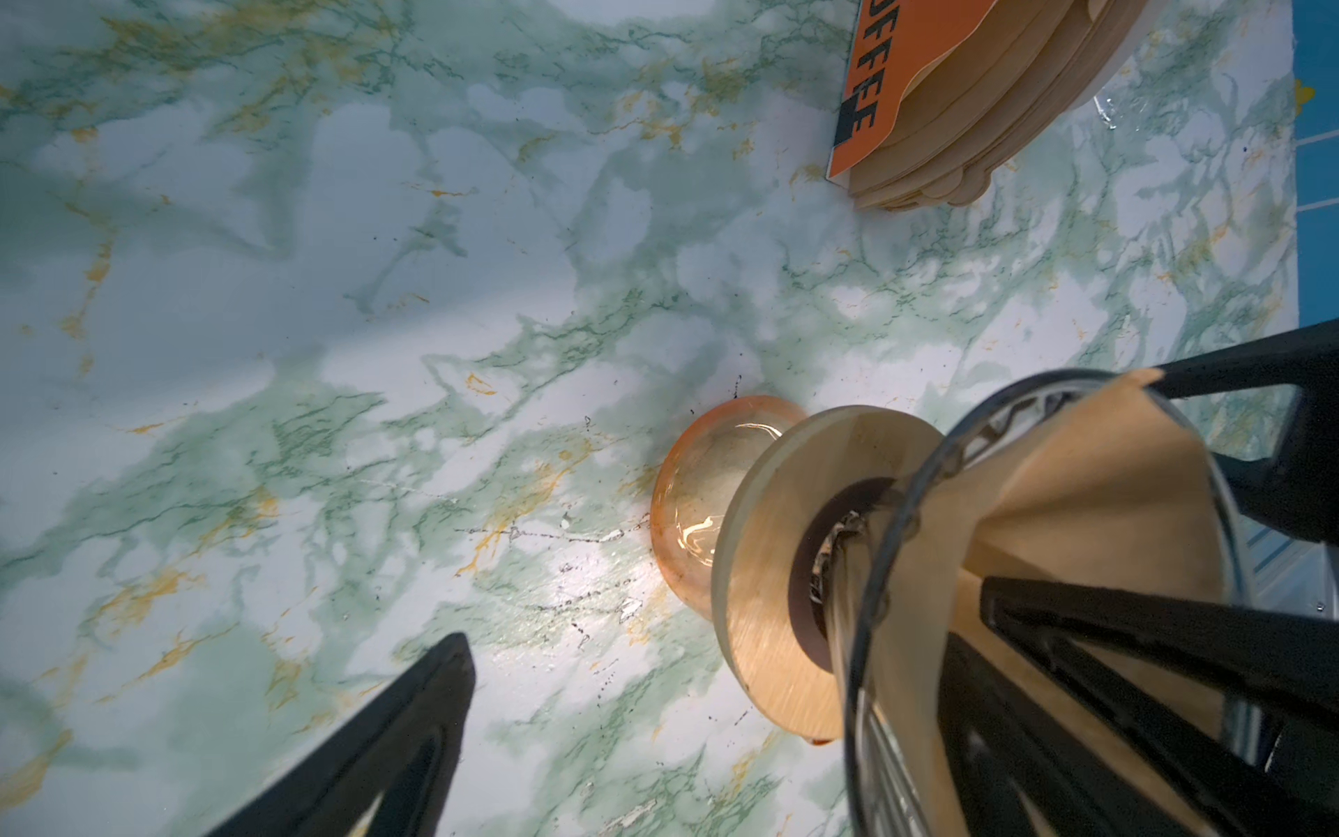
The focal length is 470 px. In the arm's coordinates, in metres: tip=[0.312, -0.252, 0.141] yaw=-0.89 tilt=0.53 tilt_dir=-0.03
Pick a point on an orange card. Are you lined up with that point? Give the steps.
Orange card: at (909, 33)
Going straight down, the gripper lands at: (592, 487)
Error right in the picture: about 0.135 m
Error up in the picture: about 0.188 m
Picture right, in the arm's axes = (cos(yaw), sin(yaw)) = (cos(-0.89), sin(-0.89)) = (0.629, -0.777)
Picture up, in the arm's axes = (-sin(yaw), cos(yaw)) = (0.777, 0.629)
Move = error right * picture right + error up * picture up = 0.135 * (0.629, -0.777) + 0.188 * (0.777, 0.629) = (0.231, 0.013) m
Goal = tip + move = (0.312, -0.252) + (0.231, 0.013) = (0.543, -0.239) m
Distance to move = sqrt(0.231^2 + 0.013^2) = 0.231 m
Lined up (within 0.02 m)? 0.231 >= 0.02, so no
